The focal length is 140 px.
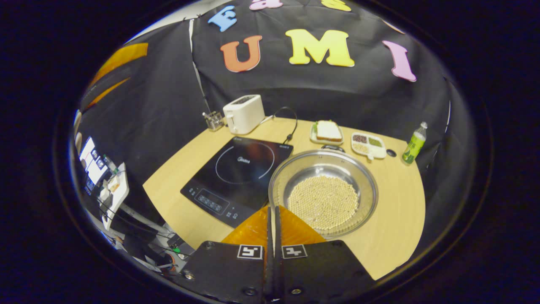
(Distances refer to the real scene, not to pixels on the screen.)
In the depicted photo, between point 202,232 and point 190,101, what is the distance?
0.950 metres

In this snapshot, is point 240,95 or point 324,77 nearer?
point 324,77

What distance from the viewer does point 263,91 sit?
769 mm

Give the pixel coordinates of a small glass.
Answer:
(214,120)

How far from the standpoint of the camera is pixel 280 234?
8.7 centimetres

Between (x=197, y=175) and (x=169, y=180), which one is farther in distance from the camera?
(x=169, y=180)

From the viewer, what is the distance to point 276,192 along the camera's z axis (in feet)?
1.048

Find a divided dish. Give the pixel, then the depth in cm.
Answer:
(368, 145), 45.9 cm

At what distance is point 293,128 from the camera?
2.151 ft

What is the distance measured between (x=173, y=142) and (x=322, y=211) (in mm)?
1096

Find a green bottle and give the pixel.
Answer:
(414, 143)

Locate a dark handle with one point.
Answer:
[333,147]

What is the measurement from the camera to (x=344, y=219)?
255 mm

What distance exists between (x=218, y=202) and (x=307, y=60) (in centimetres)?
81.3

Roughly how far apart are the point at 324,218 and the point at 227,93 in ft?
3.307

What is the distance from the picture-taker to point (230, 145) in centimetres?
49.7

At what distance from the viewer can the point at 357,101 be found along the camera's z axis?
1.905ft

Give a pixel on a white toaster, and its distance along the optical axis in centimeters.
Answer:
(244, 114), 58.8 centimeters

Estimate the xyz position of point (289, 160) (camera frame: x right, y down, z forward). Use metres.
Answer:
(0.049, 0.016, 0.367)

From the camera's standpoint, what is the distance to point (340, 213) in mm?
274

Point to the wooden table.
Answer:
[398, 211]

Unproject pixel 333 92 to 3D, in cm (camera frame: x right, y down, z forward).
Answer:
(34.3, -39.0, 61.7)

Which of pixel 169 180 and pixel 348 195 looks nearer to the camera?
pixel 348 195
